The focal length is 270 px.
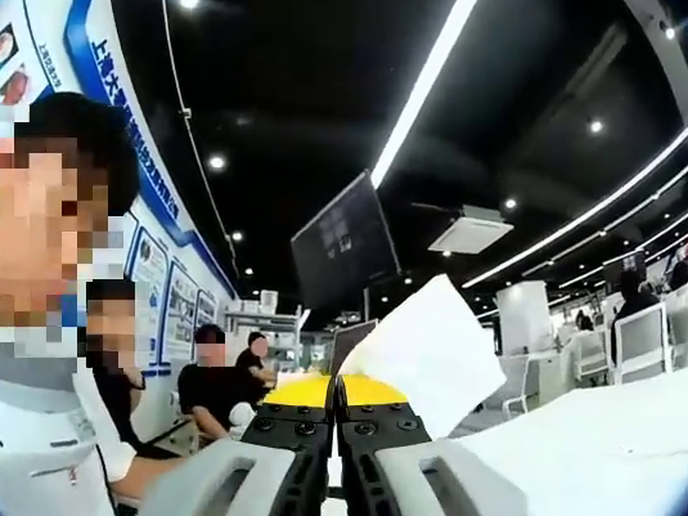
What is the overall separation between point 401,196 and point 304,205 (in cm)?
122.0

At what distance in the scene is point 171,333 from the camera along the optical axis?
92.42 inches

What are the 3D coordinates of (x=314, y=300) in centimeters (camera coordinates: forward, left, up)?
(116.2, 12.8, -18.5)

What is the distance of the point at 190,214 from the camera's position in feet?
9.568

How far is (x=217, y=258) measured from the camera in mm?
4287

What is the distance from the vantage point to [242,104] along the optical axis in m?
1.983

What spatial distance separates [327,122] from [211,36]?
1.303m

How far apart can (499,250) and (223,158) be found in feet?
14.987

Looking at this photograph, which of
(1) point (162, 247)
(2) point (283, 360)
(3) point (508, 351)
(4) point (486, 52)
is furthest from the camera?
(3) point (508, 351)

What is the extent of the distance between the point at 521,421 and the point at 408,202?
2960 mm

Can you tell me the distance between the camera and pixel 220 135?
2.274 m

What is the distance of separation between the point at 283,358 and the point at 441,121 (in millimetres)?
4440

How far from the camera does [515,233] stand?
3.822 metres

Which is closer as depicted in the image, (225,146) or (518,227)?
(225,146)

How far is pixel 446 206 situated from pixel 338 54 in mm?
2313

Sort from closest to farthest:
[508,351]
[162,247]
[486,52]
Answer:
[486,52]
[162,247]
[508,351]

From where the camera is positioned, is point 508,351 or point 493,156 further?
point 508,351

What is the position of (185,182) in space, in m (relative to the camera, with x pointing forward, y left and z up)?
(2.573, 1.763, 0.849)

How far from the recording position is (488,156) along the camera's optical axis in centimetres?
247.5

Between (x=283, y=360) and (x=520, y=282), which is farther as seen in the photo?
(x=520, y=282)

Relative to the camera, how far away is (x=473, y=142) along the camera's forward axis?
2328 millimetres

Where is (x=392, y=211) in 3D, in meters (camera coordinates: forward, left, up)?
(3.459, -0.638, 0.602)

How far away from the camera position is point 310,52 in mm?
1582
